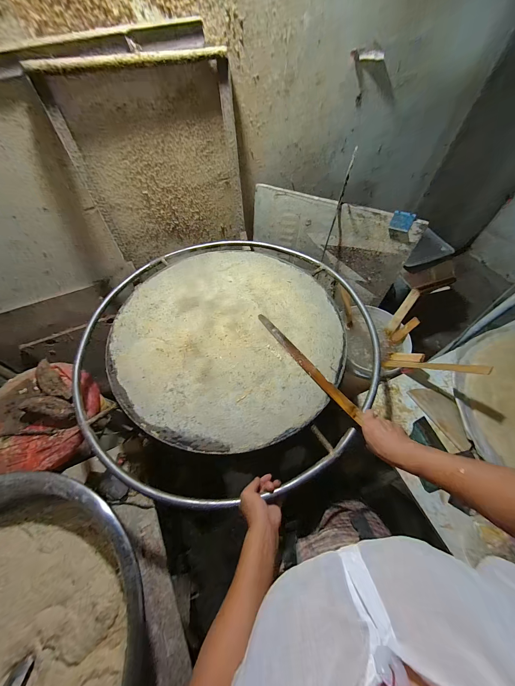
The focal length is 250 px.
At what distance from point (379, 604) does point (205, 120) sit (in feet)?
3.483

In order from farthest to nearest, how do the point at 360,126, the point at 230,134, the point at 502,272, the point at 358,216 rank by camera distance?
the point at 502,272 > the point at 360,126 > the point at 358,216 > the point at 230,134

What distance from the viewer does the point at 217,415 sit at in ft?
1.869

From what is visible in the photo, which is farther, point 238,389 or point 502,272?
point 502,272

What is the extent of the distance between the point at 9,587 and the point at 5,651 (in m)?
0.100

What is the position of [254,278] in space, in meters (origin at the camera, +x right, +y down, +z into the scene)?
(-0.009, -0.207, 0.797)

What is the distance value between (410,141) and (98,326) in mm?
1566

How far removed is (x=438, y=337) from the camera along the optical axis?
1.703 meters

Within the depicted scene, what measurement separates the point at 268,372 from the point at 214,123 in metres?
0.758

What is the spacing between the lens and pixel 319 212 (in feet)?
2.953

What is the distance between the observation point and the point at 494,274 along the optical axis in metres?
2.011

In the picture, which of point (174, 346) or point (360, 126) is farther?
point (360, 126)

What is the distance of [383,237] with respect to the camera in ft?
2.899

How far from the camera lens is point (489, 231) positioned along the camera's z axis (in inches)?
77.43

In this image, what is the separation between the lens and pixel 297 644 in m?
0.214

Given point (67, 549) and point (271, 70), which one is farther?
point (271, 70)

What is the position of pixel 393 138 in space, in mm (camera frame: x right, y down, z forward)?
(573, -863, 1054)

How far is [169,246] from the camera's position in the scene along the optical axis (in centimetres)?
98.1

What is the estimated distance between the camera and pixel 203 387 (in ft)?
1.977

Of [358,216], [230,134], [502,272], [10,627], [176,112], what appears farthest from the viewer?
[502,272]

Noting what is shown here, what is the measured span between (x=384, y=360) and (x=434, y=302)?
108.7 cm

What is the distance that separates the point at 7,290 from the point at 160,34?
868 millimetres

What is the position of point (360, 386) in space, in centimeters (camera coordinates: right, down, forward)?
(34.8, 14.8, 83.8)
